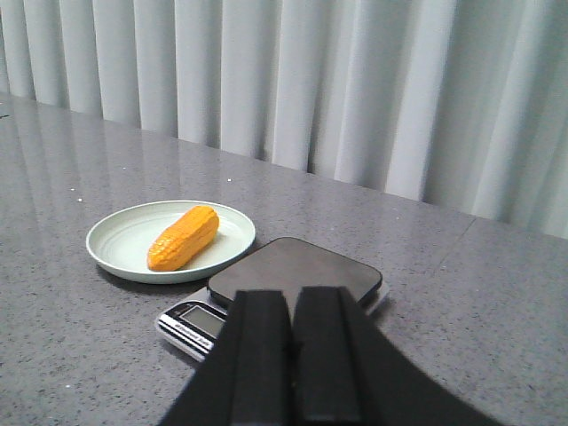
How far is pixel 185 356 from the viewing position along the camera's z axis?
38.8cm

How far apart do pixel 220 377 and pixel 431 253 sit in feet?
1.792

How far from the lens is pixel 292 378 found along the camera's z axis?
79mm

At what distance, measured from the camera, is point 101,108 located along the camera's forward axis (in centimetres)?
115.4

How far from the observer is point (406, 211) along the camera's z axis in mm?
701

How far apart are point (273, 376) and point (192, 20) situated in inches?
36.85

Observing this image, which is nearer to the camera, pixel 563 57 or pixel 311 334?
pixel 311 334

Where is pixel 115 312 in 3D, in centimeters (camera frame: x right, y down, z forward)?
(-16.4, 10.9, 43.7)

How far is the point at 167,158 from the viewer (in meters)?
0.891

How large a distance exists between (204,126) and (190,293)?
588 millimetres

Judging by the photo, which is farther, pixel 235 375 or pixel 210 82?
pixel 210 82

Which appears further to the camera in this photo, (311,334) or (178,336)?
(178,336)

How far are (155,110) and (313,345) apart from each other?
1.037m

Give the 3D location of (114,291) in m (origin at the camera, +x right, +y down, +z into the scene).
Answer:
(-0.177, 0.095, 0.468)

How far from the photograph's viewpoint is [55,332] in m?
0.407

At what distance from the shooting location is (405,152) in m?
0.758

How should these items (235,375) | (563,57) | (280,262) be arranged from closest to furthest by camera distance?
(235,375) < (280,262) < (563,57)

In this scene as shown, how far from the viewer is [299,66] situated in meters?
0.821

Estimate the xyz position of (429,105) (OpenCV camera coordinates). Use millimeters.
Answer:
(241, -159, 716)

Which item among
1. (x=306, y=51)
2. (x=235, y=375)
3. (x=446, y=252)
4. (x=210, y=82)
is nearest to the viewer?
(x=235, y=375)

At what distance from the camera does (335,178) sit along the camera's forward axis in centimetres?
83.8

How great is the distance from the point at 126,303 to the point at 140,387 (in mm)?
116

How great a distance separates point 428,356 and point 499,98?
1.540 feet
